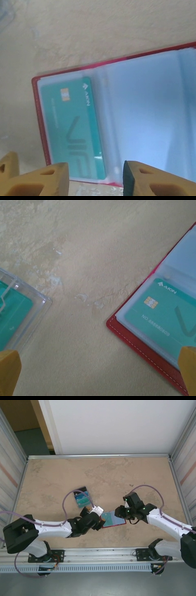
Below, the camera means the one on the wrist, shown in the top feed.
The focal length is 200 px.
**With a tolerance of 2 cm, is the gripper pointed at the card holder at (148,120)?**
no

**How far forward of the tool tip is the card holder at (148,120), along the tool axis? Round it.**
approximately 2 in

